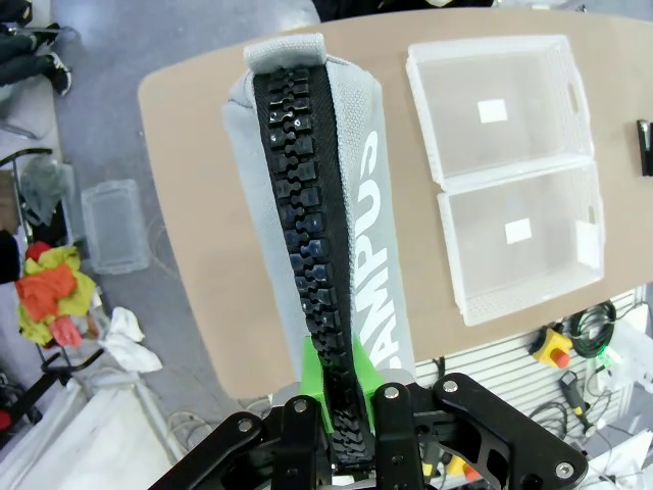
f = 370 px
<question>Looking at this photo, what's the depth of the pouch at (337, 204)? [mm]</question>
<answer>108 millimeters</answer>
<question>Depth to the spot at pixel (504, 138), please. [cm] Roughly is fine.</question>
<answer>55 centimeters</answer>
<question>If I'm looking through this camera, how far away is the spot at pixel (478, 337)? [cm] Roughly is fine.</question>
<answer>63 centimeters</answer>
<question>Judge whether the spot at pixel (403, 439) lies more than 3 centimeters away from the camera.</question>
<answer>Yep</answer>
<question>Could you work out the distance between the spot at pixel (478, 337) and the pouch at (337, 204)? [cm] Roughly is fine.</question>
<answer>61 centimeters</answer>
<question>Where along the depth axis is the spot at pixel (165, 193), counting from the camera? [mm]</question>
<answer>556 millimeters</answer>
